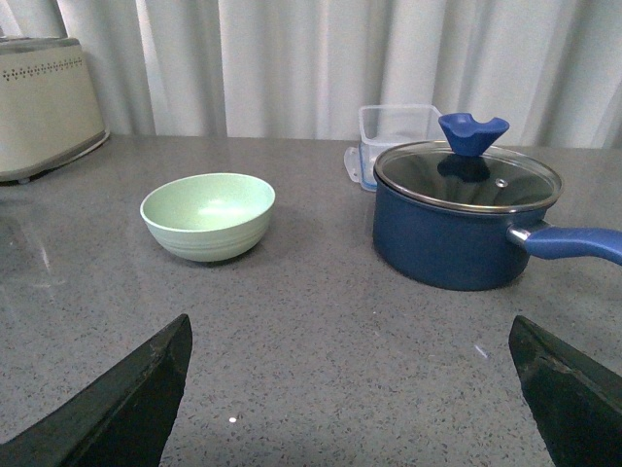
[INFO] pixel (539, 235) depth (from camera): 30 centimeters
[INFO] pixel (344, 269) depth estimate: 39 centimeters
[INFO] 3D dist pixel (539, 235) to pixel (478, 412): 14 centimeters
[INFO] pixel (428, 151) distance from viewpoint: 41 centimeters
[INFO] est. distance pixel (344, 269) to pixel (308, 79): 47 centimeters
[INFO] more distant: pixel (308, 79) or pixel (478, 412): Pixel (308, 79)
